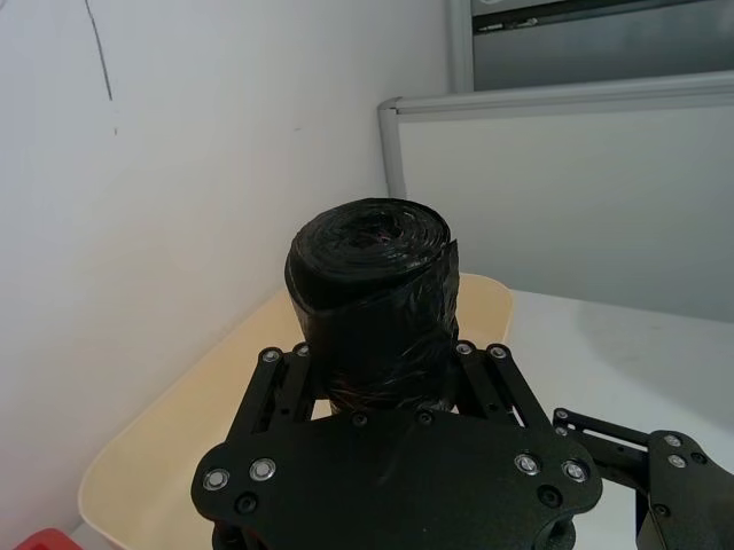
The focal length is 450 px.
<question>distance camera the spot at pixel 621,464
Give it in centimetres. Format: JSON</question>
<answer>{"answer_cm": 15.1}</answer>
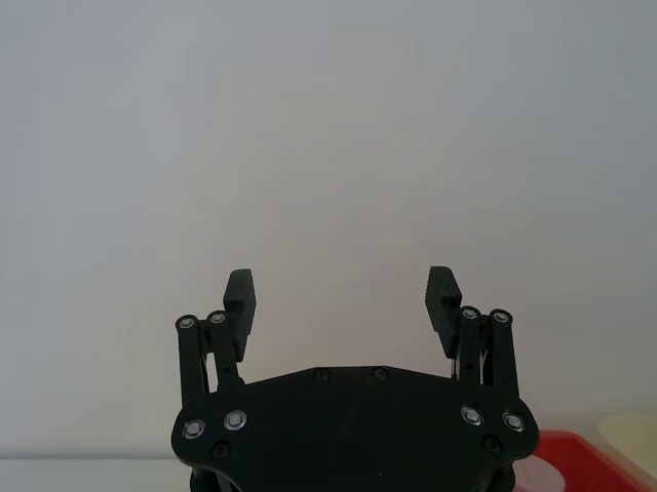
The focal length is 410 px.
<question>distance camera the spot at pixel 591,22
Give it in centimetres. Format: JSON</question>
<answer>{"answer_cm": 38.4}</answer>
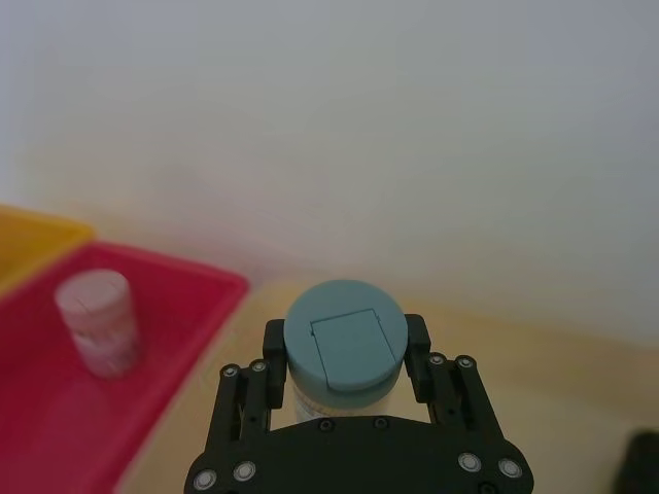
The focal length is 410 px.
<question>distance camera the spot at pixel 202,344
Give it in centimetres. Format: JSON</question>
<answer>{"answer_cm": 29.2}</answer>
